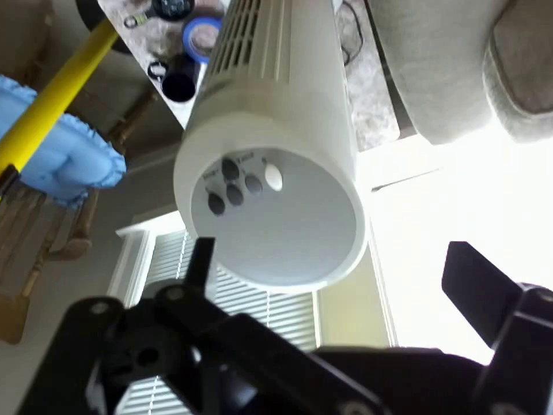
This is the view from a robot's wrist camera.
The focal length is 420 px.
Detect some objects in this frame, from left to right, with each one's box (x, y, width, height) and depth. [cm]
1. white window blind: [118, 231, 198, 184], 105.1 cm
2. black cup: [161, 54, 39, 49], 98.3 cm
3. white tower fan: [173, 0, 193, 292], 30.5 cm
4. blue tape roll: [183, 17, 39, 47], 96.9 cm

